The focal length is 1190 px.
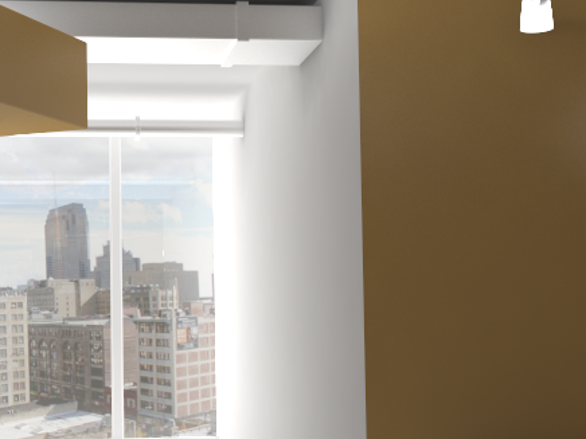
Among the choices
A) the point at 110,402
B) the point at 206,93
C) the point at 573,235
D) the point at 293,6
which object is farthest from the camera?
the point at 110,402

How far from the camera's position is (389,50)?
29.6ft

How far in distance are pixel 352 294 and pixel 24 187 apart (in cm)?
839

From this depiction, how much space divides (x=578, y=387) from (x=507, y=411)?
1.70ft

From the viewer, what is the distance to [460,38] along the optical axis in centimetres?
885

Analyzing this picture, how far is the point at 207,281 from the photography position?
16.8 m

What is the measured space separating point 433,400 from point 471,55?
8.25 feet

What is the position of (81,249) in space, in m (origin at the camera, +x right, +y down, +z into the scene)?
(-2.96, 0.41, 16.51)

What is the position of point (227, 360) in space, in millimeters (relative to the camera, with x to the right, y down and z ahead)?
(-868, 1875, 15756)

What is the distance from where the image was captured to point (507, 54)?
873 cm

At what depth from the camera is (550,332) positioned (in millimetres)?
8480

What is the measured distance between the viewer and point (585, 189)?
8488mm

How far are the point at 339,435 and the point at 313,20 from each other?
3.50 meters

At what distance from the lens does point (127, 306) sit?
1656 centimetres

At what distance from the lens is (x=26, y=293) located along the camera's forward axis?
1630cm

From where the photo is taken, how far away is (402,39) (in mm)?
8984

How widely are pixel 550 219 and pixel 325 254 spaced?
2.22 m

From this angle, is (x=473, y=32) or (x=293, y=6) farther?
(x=293, y=6)

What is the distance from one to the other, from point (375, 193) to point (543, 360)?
171cm

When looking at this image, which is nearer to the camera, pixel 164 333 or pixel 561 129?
pixel 561 129

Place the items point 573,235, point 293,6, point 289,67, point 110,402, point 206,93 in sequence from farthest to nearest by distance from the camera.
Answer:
point 110,402
point 206,93
point 289,67
point 293,6
point 573,235

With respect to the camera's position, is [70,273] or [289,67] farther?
[70,273]

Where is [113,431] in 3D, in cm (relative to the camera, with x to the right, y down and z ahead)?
(-249, 295, 1635)
